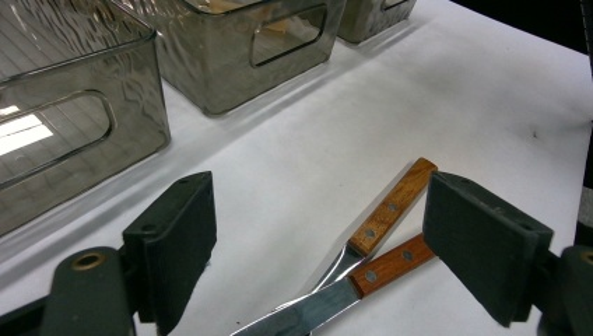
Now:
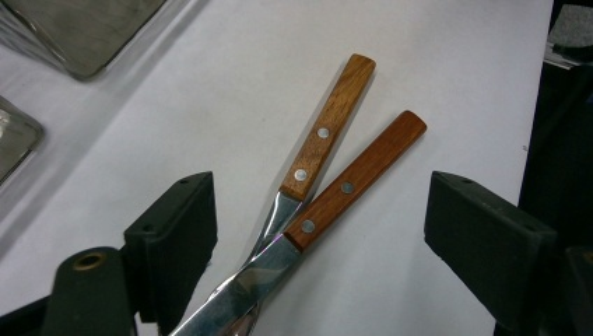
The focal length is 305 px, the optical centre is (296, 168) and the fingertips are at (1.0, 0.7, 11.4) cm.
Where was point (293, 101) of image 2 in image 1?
[366, 178]
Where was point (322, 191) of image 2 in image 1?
[384, 252]
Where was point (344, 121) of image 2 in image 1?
[409, 203]
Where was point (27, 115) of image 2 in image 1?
[165, 126]
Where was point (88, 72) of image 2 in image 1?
[215, 111]
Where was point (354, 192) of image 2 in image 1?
[413, 261]
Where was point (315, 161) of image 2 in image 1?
[382, 226]
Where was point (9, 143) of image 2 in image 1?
[145, 141]
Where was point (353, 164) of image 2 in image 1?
[414, 238]
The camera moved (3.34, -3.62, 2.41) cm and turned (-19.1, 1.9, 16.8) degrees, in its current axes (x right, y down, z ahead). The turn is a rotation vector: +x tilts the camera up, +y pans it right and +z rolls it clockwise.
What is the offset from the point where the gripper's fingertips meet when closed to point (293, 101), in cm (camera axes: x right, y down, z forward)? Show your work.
In image 1: (366, 178)
Lens distortion: small
With the camera's turn undone = (366, 178) rotated by (19.1, -1.9, -16.8) degrees = (344, 54)
Parallax in x = 344 - 293 = 51 px
Pixels from centre = 344 - 296 = 48 px
Depth = (focal length * move right - pixels from centre * move ahead) / parallax = (305 * 3.34 - 48 * 2.41) / 51 = (1018.7 - 115.68) / 51 = 903.02 / 51 = 17.7 cm
Right of the camera = (x - centre x) * depth / focal length = (293 - 296) * 17.7 / 305 = -0.2 cm
Down from the camera = (y - centre y) * depth / focal length = (101 - 168) * 17.7 / 305 = -3.9 cm
From the fingertips = (right, down, depth) - fingertips = (-0.2, -3.9, 17.7) - (1.0, 0.7, 11.4) = (-1.2, -4.6, 6.3) cm
Is that point where the fingertips would close? no
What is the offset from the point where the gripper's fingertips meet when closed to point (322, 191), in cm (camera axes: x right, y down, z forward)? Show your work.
In image 1: (384, 252)
Lens distortion: small
With the camera's turn undone = (384, 252) rotated by (19.1, -1.9, -16.8) degrees = (377, 123)
Parallax in y = 123 - 191 = -68 px
Pixels from centre = 123 - 168 = -45 px
Depth = (focal length * move down - pixels from centre * move ahead) / parallax = (305 * (-3.62) - (-45) * 2.41) / (-68) = (-1104.1 - (-108.45)) / (-68) = -995.65 / (-68) = 14.6 cm
Right of the camera = (x - centre x) * depth / focal length = (322 - 296) * 14.6 / 305 = 1.2 cm
Down from the camera = (y - centre y) * depth / focal length = (191 - 168) * 14.6 / 305 = 1.1 cm
From the fingertips = (right, down, depth) - fingertips = (1.2, 1.1, 14.6) - (1.0, 0.7, 11.4) = (0.2, 0.4, 3.2) cm
Is that point where the fingertips would close? no
